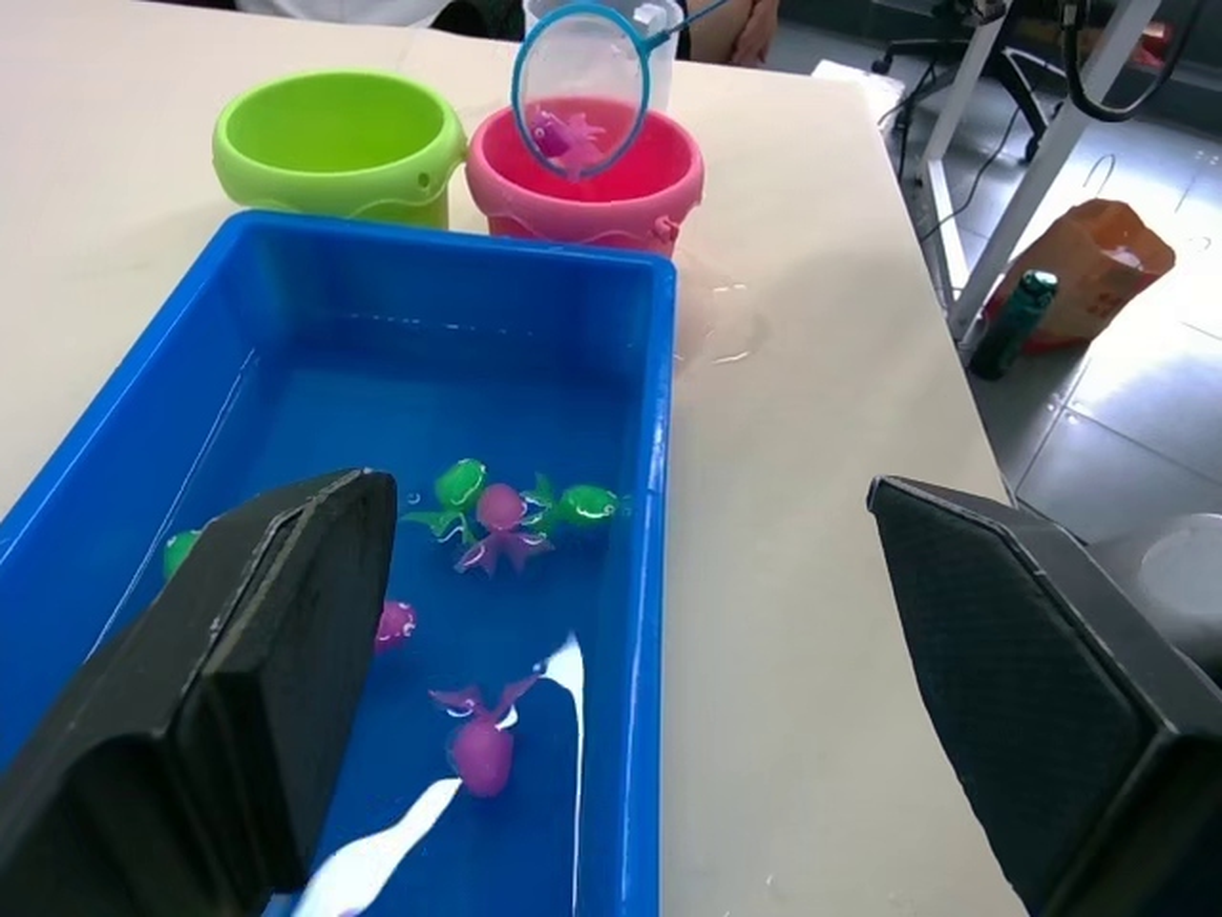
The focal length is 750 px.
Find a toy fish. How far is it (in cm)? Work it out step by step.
Position in the image: (461, 486)
Edges: (436, 536), (449, 468)
Size in pixels = √((449 − 436)² + (536 − 468)²) = 69 px
Physical size ≈ 2.6 cm
Depth = focal length × physical size ÷ size in pixels = 750 × 2.6 ÷ 69 = 28.3 cm
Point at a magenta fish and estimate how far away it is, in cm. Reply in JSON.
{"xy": [482, 746], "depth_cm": 22.6}
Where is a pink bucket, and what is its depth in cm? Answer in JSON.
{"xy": [634, 205], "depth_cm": 34.2}
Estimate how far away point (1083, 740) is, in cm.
6.0
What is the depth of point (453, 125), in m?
0.362
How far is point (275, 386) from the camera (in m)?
0.333
